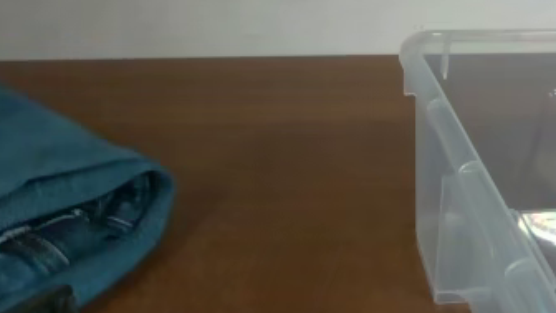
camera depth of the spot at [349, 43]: 619 millimeters
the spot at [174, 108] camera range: 531 millimeters
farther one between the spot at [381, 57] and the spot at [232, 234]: the spot at [381, 57]
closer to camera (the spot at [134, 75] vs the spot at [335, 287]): the spot at [335, 287]
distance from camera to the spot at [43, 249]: 325 millimeters
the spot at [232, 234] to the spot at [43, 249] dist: 114 millimeters
